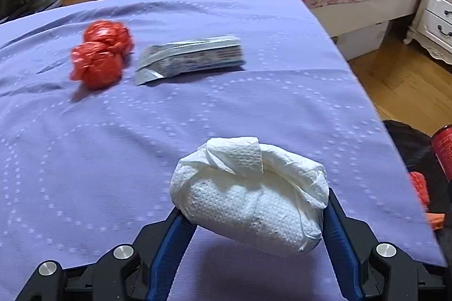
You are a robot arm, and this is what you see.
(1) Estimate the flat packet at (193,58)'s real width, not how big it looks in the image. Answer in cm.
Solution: 2.8 centimeters, roughly.
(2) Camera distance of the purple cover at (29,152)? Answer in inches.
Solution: Its depth is about 6.3 inches.
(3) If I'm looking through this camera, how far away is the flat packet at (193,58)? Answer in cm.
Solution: 22.5 centimeters, roughly.
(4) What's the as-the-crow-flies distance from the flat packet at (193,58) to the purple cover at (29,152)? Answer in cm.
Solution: They're about 15.9 centimeters apart.
